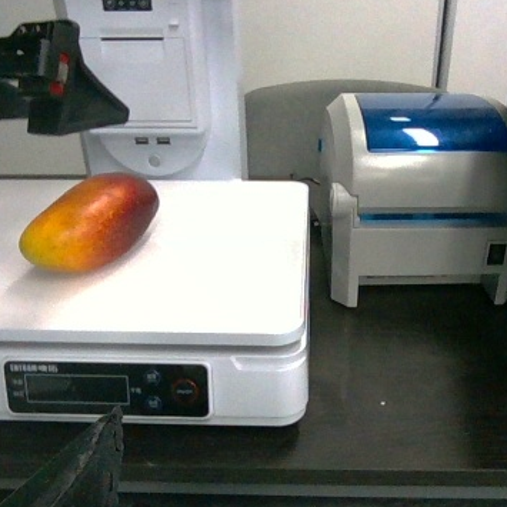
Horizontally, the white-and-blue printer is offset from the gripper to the right.
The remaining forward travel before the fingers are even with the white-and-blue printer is 392 millimetres.
